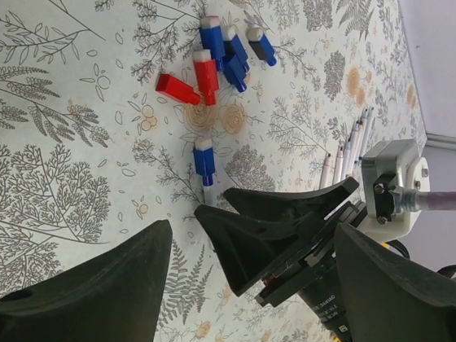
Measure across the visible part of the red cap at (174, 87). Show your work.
Real size ≈ 3.4 cm
Opposite edges: (158, 80), (199, 99)
Apparent size = sqrt((199 - 158)^2 + (99 - 80)^2) = 45 px
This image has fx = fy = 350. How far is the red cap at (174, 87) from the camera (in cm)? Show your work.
Distance = focal length * real size / apparent size = 350 * 3.4 / 45 = 26.4 cm
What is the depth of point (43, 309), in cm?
6.1
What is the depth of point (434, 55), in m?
0.69
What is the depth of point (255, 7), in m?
0.31
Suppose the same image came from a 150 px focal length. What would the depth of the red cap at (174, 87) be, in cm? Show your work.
Distance = focal length * real size / apparent size = 150 * 3.4 / 45 = 11.3 cm
